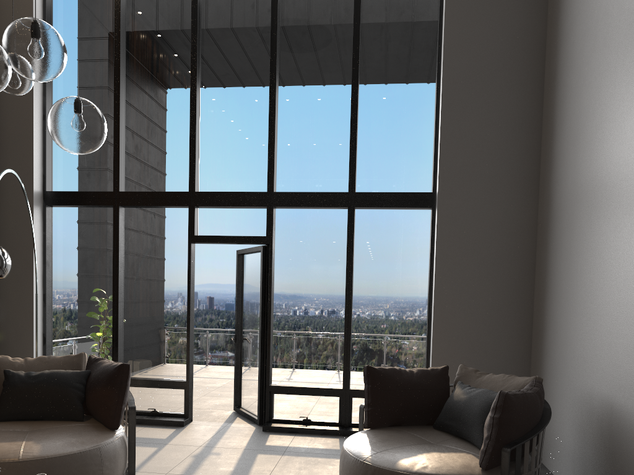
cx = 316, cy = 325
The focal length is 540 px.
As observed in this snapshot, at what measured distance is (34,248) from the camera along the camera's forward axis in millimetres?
4974

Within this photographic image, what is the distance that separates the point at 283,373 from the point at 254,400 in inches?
21.4

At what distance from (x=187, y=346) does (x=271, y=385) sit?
101 centimetres

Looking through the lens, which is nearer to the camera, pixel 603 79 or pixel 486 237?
pixel 603 79

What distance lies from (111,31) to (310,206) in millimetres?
2961

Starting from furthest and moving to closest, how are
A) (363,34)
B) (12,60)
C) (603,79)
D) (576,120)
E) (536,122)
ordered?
1. (363,34)
2. (536,122)
3. (576,120)
4. (603,79)
5. (12,60)

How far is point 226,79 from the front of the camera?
5804 mm

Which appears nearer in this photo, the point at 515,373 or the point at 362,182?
the point at 515,373

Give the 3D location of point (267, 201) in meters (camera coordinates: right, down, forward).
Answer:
(-0.52, -1.31, 5.71)

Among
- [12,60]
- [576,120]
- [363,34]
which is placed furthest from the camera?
[363,34]

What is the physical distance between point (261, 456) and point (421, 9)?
15.4ft

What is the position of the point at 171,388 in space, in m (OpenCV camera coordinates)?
(-1.61, 0.69, 5.98)

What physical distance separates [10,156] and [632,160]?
5.88 meters

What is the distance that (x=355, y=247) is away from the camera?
5723 mm

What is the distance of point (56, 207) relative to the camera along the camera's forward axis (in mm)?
6109

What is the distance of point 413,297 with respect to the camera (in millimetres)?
5675

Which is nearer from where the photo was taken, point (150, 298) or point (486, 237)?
point (486, 237)

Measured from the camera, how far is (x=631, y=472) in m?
3.12

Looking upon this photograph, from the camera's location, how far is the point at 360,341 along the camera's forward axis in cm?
577

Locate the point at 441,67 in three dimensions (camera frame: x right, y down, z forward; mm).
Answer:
(1239, -2576, 5408)

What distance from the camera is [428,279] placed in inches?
222

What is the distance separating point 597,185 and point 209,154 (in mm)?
3852

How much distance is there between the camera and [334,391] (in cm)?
572
